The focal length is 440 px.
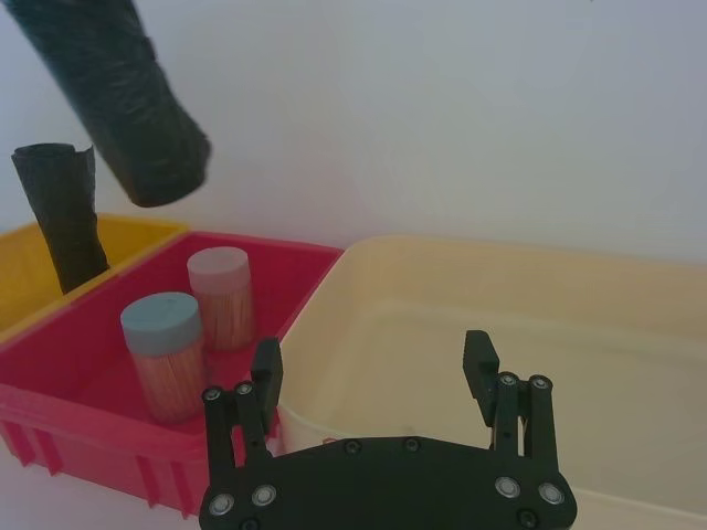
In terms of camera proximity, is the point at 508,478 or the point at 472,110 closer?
the point at 508,478

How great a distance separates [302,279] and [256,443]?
29.6 centimetres

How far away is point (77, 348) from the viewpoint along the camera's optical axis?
0.325 m

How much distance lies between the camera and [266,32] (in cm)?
37.9

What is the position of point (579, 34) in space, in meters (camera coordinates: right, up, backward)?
(0.162, 0.166, -0.310)

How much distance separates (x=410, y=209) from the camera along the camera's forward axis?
421 mm

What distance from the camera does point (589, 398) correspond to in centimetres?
33.1

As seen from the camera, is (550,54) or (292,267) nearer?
(550,54)

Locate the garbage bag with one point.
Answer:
(122, 99)

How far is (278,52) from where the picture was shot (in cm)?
38.5

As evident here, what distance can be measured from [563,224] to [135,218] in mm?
442

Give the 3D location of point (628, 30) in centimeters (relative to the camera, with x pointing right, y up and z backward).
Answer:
(19.3, 16.6, -30.4)

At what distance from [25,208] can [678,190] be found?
731 mm

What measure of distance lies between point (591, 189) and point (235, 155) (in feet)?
1.104

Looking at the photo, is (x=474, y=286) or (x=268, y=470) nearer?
(x=268, y=470)

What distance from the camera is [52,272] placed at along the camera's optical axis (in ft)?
1.546

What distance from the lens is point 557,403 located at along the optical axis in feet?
1.072

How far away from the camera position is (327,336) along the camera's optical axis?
1.147 feet
